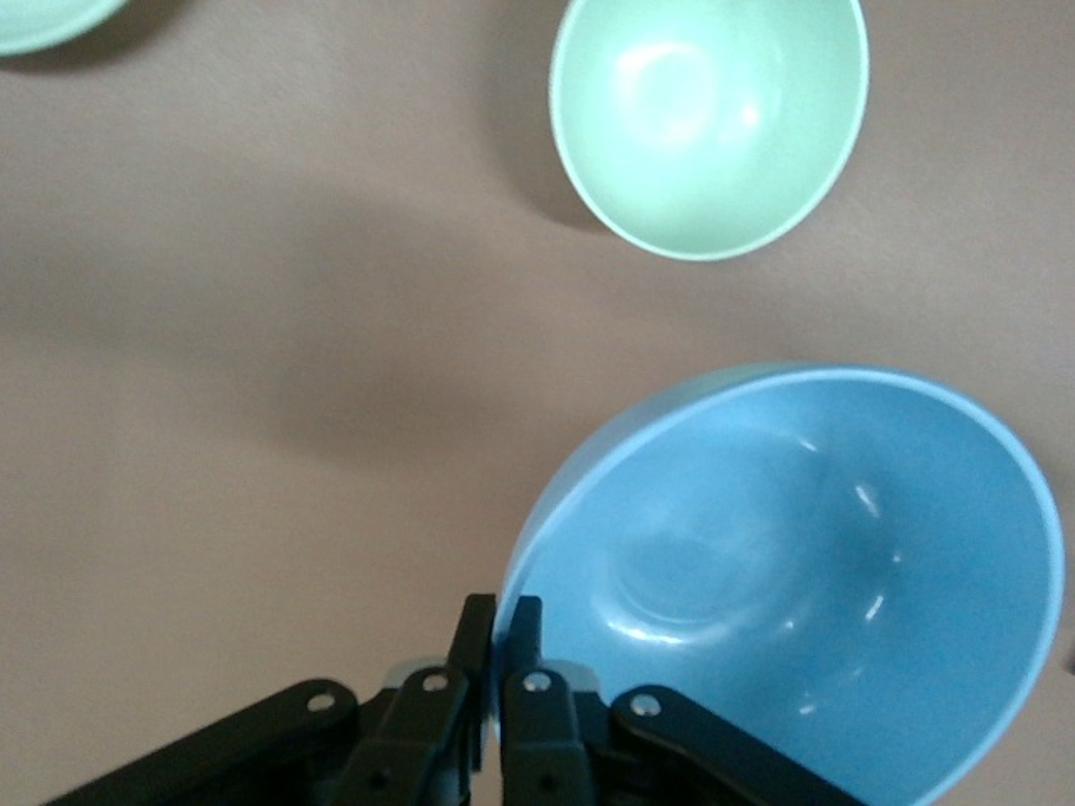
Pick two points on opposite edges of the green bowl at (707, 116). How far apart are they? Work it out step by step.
Real size: about 13.3 cm
Edges: (553, 130), (859, 130)
Size in the image = 859 - 553 = 306 px
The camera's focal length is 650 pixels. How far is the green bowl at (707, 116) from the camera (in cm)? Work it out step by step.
Distance = focal length * real size / size in the image = 650 * 13.3 / 306 = 28.3 cm
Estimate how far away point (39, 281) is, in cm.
31.4
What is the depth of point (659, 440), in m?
0.174
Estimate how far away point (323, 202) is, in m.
0.316
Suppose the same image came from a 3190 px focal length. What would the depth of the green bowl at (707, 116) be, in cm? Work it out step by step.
Distance = focal length * real size / size in the image = 3190 * 13.3 / 306 = 138.7 cm
